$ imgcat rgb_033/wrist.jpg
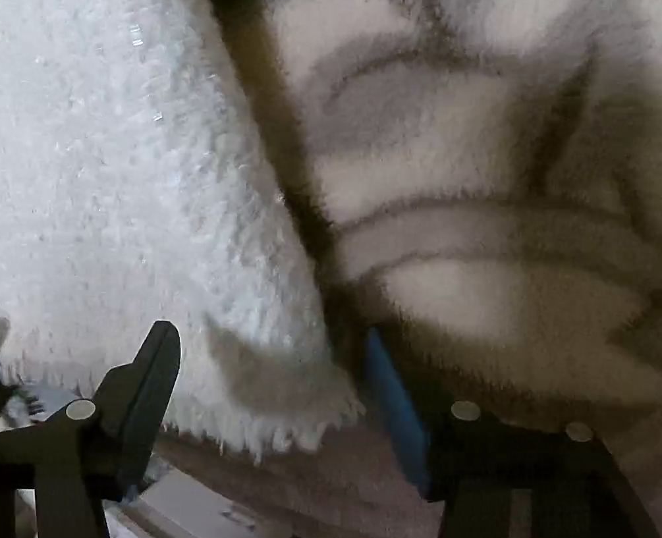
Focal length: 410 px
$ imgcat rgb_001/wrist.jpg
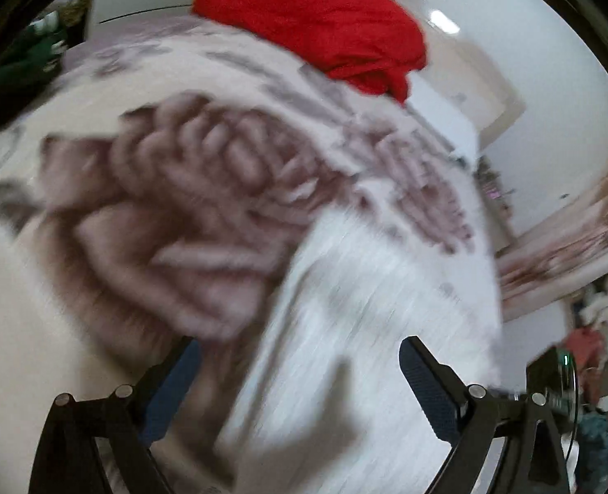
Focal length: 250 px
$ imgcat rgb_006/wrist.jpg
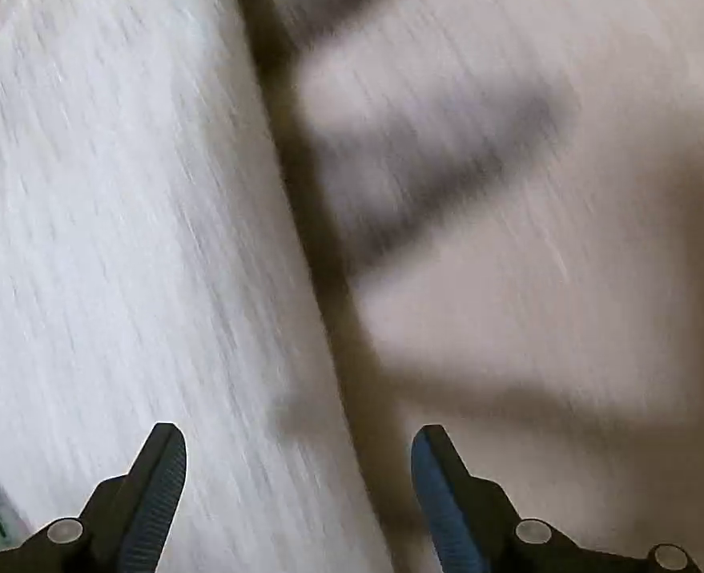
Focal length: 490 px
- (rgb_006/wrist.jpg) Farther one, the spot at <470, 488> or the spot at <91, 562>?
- the spot at <470, 488>
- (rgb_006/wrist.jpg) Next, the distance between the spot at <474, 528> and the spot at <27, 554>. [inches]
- 3.1 inches
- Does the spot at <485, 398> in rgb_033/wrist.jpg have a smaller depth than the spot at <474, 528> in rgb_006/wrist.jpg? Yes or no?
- no
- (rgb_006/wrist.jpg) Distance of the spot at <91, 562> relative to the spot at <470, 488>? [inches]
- 2.8 inches
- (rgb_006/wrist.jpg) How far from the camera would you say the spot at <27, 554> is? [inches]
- 2.3 inches
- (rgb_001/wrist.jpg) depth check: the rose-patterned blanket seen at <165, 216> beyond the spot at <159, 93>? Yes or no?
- no
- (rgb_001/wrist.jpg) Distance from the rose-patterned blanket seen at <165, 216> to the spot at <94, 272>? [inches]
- 3.6 inches
